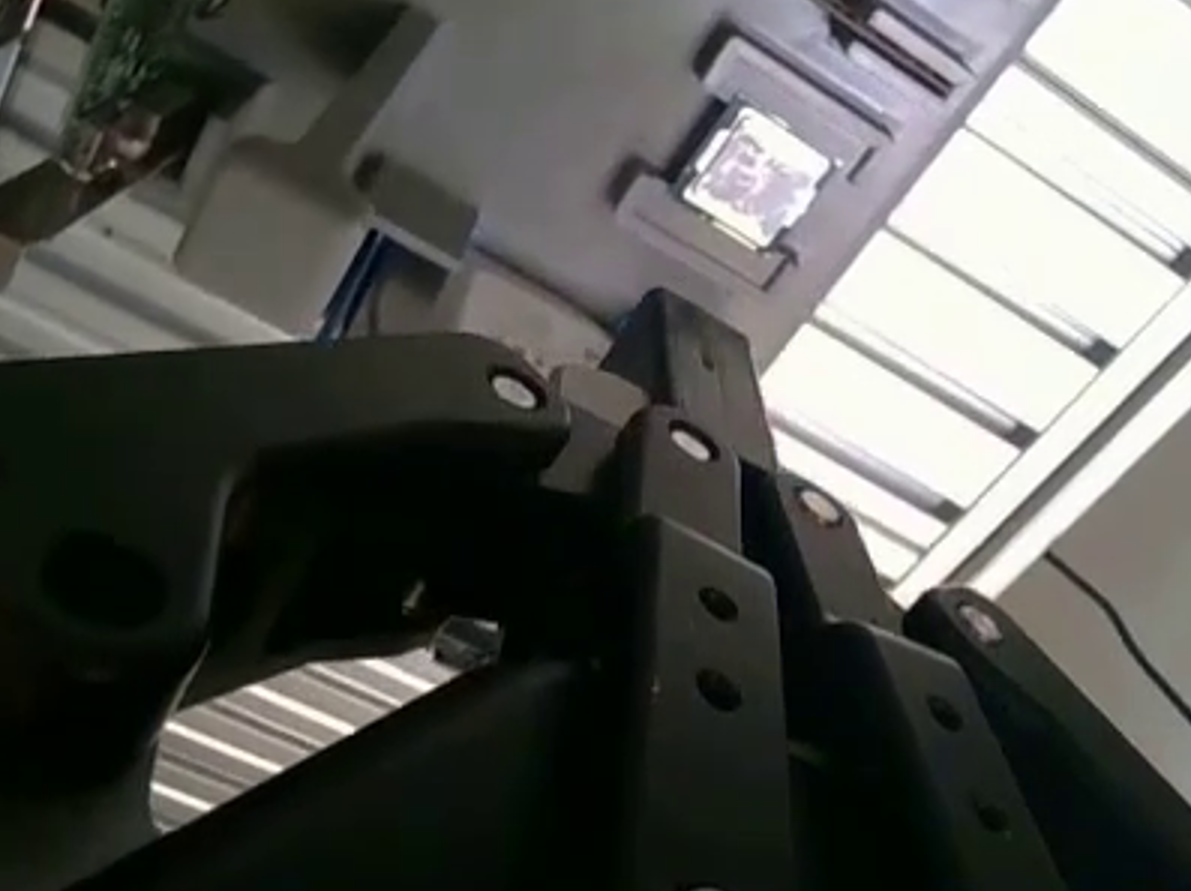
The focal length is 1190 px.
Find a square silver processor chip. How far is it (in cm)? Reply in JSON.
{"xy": [751, 175], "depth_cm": 34.2}
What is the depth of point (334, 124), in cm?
24.5
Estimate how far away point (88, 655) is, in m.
0.065
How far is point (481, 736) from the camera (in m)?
0.079
